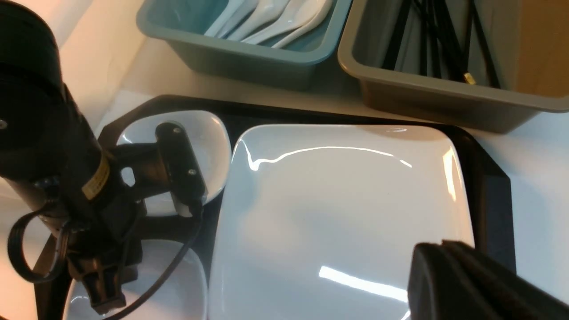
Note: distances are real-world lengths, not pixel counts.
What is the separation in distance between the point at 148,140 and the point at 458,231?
0.339 meters

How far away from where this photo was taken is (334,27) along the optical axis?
0.430m

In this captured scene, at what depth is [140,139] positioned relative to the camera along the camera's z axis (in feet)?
1.481

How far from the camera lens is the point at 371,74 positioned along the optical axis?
1.276 ft

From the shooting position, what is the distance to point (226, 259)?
39.2 cm

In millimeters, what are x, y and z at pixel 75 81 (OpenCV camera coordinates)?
(-232, -92, 433)

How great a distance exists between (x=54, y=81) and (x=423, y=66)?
40.8 centimetres

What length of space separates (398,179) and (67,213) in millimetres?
299

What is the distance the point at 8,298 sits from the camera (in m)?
0.403

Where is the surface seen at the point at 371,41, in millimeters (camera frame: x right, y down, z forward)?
(94, -150, 480)

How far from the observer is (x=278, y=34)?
54.0 cm

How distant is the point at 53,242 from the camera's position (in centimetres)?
39.4

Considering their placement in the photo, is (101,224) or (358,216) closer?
(101,224)

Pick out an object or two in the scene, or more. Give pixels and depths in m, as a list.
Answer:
- tray (491, 213): 0.378 m

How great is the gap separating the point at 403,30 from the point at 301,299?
1.190 ft

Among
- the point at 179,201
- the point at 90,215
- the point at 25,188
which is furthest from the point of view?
the point at 179,201

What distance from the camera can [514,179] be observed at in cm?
42.1

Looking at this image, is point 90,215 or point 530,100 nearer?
point 90,215
